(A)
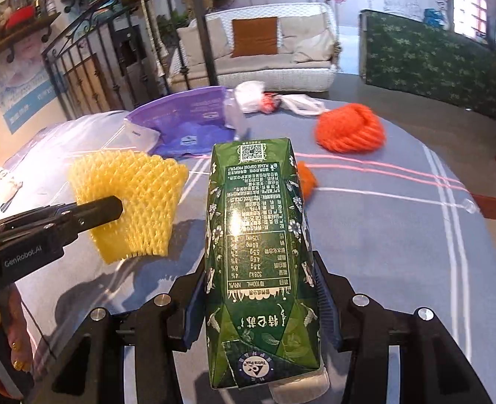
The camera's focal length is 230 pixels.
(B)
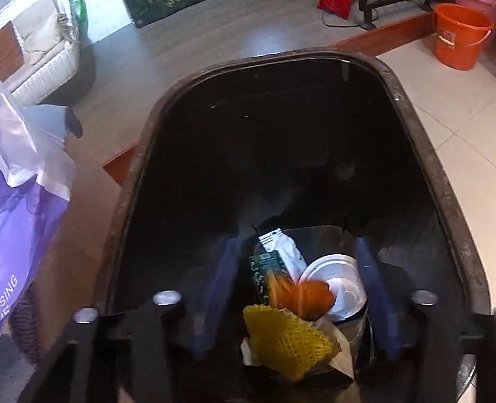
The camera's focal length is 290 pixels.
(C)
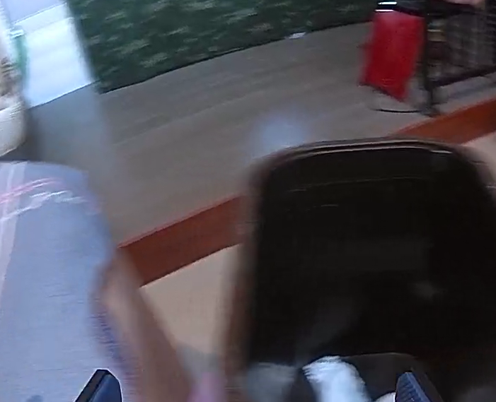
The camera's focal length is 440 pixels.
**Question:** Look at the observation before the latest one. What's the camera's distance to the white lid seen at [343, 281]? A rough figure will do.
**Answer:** around 353 millimeters

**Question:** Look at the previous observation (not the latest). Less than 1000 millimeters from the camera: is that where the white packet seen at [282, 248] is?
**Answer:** yes

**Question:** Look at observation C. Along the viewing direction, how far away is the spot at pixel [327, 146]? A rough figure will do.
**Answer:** around 395 millimeters

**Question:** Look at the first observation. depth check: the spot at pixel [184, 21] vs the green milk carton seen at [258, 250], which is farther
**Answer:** the spot at pixel [184, 21]

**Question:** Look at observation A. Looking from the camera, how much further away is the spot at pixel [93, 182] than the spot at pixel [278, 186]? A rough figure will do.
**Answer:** around 31 millimeters

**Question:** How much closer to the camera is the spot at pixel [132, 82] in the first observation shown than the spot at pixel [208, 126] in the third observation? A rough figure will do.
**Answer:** 613 millimeters

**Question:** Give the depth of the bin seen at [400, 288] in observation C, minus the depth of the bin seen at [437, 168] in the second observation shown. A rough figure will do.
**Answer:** 313 millimeters

